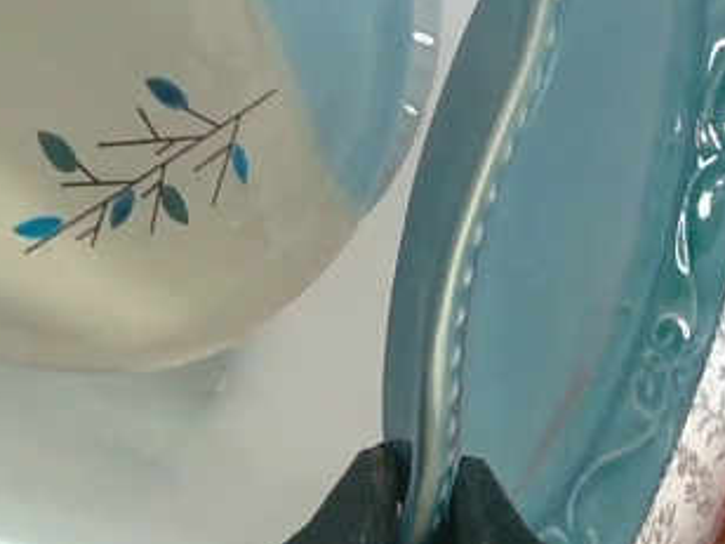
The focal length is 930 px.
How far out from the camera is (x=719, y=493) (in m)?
0.73

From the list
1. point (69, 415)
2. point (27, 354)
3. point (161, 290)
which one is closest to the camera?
point (27, 354)

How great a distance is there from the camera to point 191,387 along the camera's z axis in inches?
13.85

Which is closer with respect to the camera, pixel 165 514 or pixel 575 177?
pixel 575 177

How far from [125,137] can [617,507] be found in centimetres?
16.9

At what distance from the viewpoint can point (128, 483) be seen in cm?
34.0

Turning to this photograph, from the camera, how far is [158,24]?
270mm

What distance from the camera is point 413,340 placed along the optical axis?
0.418 ft

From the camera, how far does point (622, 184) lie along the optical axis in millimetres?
222

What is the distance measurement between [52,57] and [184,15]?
0.138 ft

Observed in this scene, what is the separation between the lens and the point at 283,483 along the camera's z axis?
1.291 ft

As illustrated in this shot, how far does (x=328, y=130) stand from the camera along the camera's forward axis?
0.31 meters

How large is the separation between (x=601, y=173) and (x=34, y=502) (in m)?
0.22

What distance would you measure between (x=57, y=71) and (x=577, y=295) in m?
0.15

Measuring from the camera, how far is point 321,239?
0.31 meters

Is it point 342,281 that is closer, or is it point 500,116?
point 500,116

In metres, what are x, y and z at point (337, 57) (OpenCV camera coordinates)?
(-0.007, -0.069, 0.310)

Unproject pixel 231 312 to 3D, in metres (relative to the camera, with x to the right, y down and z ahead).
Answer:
(-0.040, 0.013, 0.290)

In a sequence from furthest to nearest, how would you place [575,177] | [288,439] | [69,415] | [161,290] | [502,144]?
1. [288,439]
2. [69,415]
3. [161,290]
4. [575,177]
5. [502,144]

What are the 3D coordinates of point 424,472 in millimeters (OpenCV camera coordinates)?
(8, 27, 122)

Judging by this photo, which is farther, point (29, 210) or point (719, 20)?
point (29, 210)

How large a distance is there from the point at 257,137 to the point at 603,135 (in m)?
0.12

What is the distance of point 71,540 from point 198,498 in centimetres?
5.3
